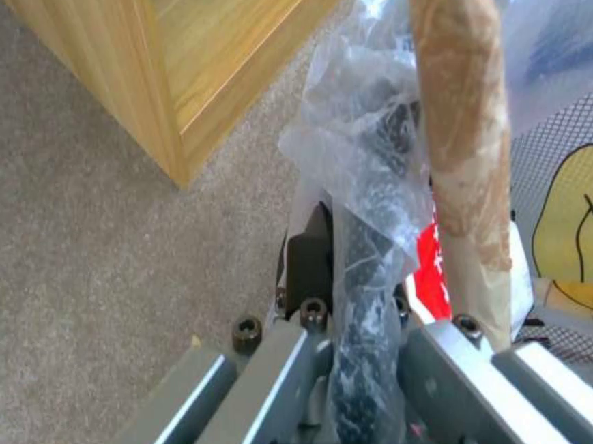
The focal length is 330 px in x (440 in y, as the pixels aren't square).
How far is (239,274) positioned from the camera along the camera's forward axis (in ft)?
1.52

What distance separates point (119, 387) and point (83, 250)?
14.5 cm

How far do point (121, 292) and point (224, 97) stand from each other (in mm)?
236

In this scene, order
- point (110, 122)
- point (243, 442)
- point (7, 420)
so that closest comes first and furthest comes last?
point (243, 442) < point (7, 420) < point (110, 122)

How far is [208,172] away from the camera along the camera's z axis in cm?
50.1

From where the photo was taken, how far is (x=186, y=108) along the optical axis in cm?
42.3

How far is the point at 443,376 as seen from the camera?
8.0 centimetres

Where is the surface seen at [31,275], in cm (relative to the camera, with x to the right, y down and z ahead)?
(-33.6, 5.1, 42.1)

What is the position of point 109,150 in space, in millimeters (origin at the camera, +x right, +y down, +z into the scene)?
(-272, -78, 488)

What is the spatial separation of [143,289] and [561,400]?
451 mm

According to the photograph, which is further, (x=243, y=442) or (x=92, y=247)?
(x=92, y=247)

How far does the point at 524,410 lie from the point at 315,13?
603mm

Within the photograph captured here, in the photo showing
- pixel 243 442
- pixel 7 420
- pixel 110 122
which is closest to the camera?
pixel 243 442

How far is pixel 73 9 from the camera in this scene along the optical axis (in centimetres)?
36.0

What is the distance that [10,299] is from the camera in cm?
40.9

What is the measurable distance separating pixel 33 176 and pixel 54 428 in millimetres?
253

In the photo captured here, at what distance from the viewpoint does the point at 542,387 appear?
7.1 centimetres

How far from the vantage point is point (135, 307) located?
429mm

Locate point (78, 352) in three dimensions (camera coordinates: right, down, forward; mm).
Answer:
(-265, 120, 404)

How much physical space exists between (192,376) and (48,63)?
602 millimetres

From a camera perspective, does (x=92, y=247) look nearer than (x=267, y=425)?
No

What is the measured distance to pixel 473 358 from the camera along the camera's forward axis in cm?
7.8

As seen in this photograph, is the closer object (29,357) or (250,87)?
(29,357)
